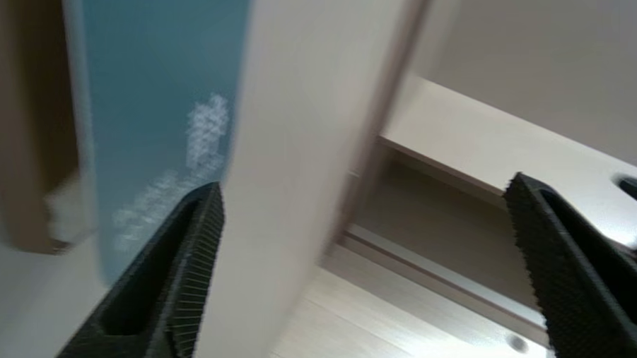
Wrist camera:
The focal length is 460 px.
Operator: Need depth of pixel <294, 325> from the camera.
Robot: 1.13 metres.
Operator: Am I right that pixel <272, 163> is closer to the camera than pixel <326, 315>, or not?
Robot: Yes.
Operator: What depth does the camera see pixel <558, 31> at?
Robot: 1.20 metres.
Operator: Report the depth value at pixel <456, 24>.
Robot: 1.32 metres.
